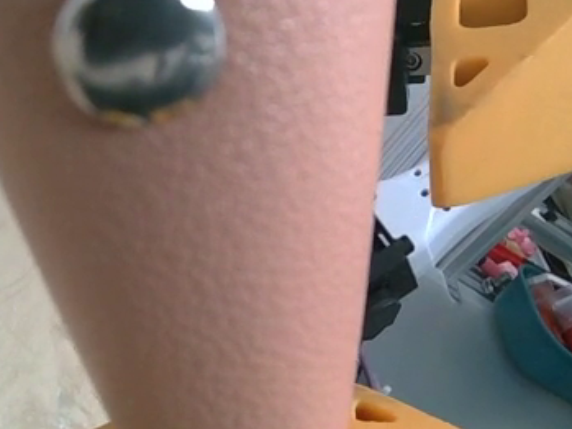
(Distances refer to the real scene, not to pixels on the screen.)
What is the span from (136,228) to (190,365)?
0.039ft

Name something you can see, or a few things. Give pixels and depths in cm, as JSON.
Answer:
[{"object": "round dark metal snap", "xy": [138, 43], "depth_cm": 4.1}]

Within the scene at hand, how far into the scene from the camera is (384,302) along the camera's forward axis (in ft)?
1.47

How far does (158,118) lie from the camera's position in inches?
1.72

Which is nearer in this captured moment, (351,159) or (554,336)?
(351,159)

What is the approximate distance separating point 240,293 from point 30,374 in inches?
15.01

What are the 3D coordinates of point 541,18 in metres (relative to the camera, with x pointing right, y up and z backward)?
(0.041, 0.031, -0.101)

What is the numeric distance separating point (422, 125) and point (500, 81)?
27.39 inches

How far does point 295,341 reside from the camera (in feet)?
0.17

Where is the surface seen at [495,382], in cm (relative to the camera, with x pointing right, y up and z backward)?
(23.3, -18.6, -72.9)

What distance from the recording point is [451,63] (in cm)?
9.9

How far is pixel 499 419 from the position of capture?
674mm

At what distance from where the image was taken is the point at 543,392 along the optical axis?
2.559 feet

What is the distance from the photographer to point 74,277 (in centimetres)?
4.9

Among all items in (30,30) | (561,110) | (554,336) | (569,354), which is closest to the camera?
(30,30)

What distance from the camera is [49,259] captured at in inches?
1.98

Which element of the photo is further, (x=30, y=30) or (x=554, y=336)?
(x=554, y=336)
